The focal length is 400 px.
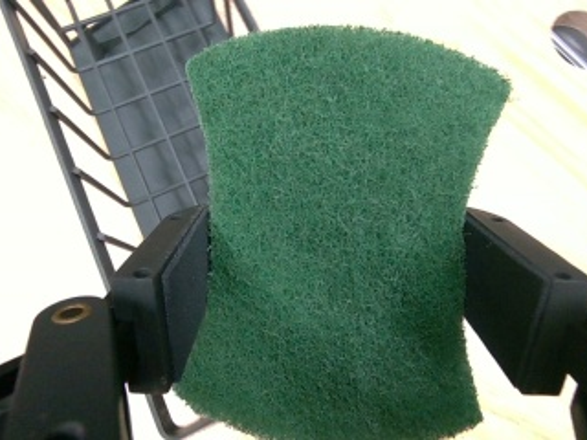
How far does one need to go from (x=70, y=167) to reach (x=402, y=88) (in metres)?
0.124

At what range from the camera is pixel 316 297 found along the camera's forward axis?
8.7 cm

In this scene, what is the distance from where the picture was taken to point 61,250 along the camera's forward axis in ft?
0.782

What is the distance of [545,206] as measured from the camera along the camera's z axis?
261mm

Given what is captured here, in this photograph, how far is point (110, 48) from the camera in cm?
24.6

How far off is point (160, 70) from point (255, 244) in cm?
20.2

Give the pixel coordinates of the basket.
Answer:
[125,101]

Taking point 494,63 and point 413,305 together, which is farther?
point 494,63

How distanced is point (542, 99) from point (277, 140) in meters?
0.271

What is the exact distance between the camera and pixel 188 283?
0.080 m

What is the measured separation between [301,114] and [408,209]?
30 mm

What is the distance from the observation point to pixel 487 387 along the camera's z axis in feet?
0.774

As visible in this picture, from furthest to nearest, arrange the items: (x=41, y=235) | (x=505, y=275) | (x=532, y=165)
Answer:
1. (x=532, y=165)
2. (x=41, y=235)
3. (x=505, y=275)

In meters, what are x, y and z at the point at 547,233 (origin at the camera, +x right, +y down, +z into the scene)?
(0.166, 0.009, 0.257)

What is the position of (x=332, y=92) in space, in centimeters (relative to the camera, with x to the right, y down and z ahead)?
(0.8, -2.6, 8.1)

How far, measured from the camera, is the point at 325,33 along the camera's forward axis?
0.080 metres

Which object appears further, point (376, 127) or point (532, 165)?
point (532, 165)

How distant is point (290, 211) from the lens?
8.6 cm
